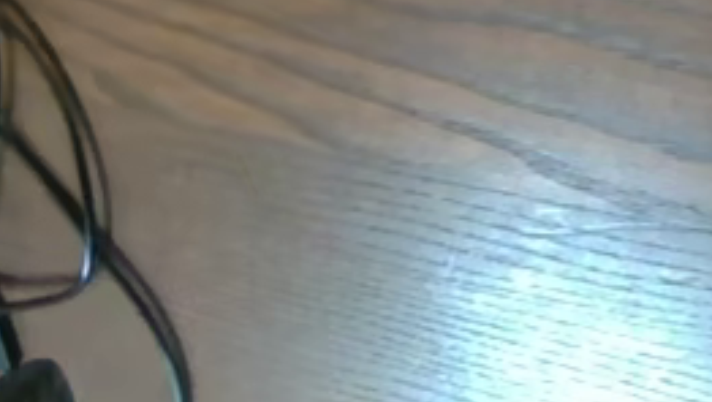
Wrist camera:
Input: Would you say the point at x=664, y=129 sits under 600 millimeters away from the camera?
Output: yes
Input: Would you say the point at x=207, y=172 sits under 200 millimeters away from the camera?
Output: no
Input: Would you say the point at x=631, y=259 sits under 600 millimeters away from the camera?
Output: yes
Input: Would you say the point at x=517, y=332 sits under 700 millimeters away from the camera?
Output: yes
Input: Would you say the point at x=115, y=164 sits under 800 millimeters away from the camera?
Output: yes
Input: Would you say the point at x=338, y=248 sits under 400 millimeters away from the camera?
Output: yes
